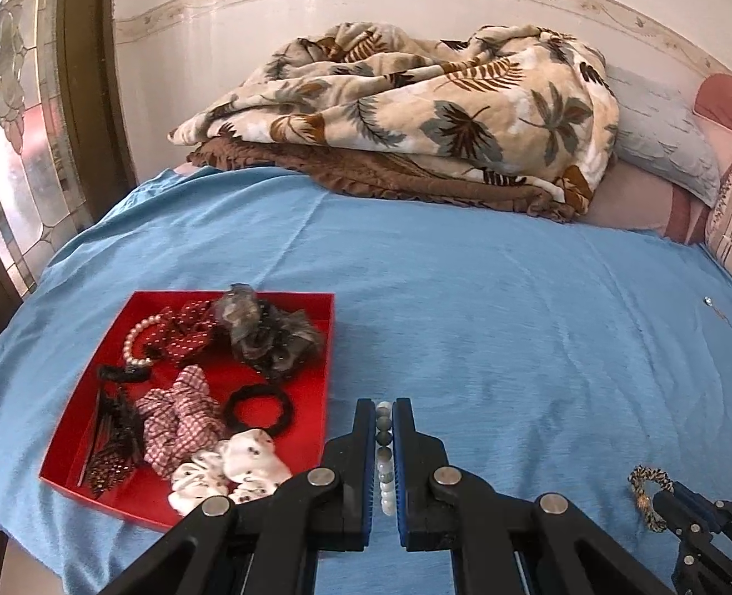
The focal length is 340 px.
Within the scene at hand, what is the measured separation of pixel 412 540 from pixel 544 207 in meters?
0.661

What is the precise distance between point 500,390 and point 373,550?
17.9cm

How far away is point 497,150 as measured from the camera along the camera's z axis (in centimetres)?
51.8

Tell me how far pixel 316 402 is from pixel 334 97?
0.562 meters

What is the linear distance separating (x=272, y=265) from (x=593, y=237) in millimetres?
564

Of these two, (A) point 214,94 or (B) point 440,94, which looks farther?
(A) point 214,94

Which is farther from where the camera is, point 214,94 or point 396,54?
point 214,94

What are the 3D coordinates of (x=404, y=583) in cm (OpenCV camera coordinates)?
(2.2, 18.2, 16.1)

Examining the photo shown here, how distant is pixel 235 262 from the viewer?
1.434 ft

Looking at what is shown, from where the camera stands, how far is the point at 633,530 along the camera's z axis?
16.1 cm

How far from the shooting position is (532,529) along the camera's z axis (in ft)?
0.188

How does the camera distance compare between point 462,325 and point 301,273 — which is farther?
point 301,273

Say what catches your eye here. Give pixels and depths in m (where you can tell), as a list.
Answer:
- black hair tie [256,411]
- leaf-print blanket [415,109]: 0.520 m
- pearl bracelet [132,338]
- red tray [311,411]: 0.265 m

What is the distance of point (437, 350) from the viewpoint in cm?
32.6

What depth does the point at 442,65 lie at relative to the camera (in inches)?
22.64

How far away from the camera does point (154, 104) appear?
874mm

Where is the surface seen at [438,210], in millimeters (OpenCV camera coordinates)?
(124, -152, 574)

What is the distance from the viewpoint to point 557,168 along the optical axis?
55.1cm
